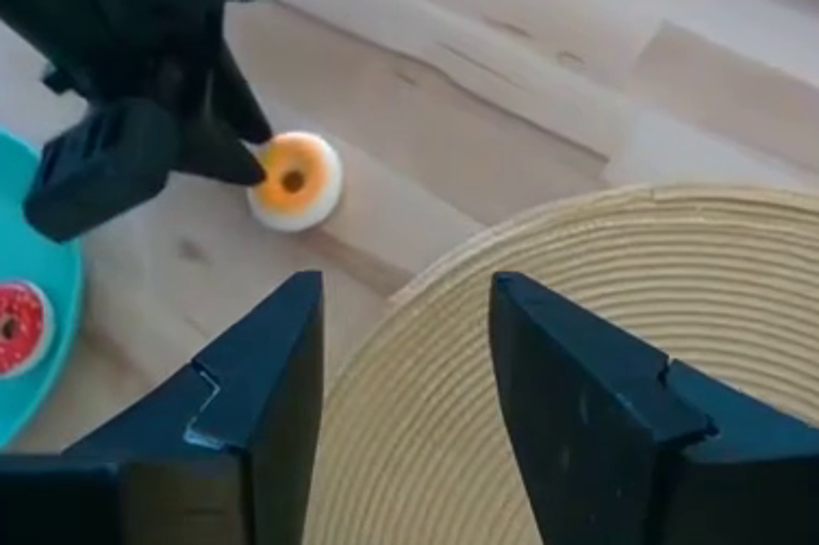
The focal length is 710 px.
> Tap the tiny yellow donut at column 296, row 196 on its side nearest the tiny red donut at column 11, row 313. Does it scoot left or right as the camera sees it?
Right
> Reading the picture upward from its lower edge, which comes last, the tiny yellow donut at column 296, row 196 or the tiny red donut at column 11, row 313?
The tiny yellow donut
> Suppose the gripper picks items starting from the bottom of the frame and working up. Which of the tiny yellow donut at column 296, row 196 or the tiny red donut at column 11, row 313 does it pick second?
The tiny yellow donut
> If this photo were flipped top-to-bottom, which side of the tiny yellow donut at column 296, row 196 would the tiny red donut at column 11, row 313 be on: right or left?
Left
